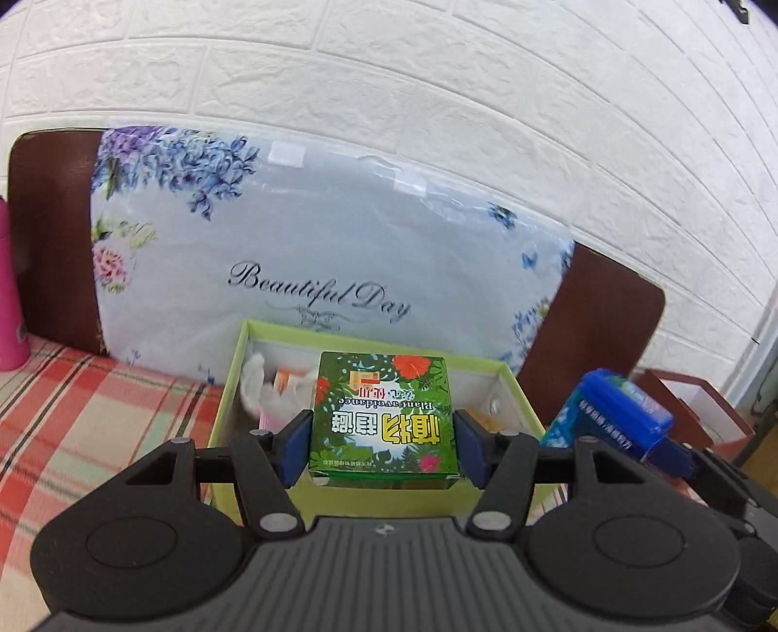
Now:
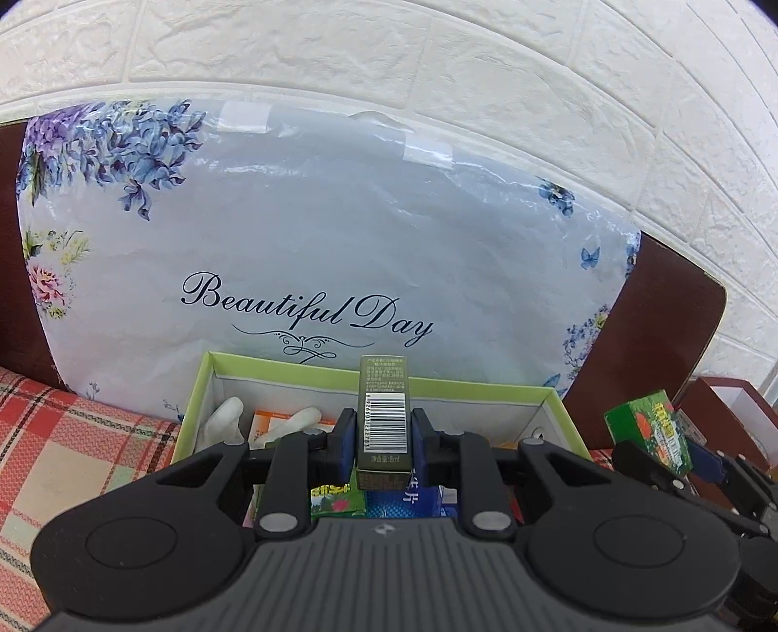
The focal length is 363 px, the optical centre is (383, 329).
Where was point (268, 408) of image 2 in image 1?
[287, 368]
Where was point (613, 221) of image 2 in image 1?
[549, 233]
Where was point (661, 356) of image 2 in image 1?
[603, 344]
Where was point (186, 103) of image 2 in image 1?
[243, 139]
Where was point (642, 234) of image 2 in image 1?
[575, 243]
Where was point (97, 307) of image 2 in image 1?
[154, 284]
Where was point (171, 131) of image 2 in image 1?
[233, 159]
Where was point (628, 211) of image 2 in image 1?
[565, 226]
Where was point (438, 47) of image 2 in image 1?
[421, 109]
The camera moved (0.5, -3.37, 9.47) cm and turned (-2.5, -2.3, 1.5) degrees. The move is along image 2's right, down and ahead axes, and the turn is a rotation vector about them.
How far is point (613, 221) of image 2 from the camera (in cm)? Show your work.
Match in image 1: (549, 233)
Lens distortion: too large to triangulate
Estimated depth ≈ 22.0 cm
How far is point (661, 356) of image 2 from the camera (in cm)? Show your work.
Match in image 1: (603, 344)
Lens distortion: too large to triangulate
Estimated depth ≈ 30.1 cm
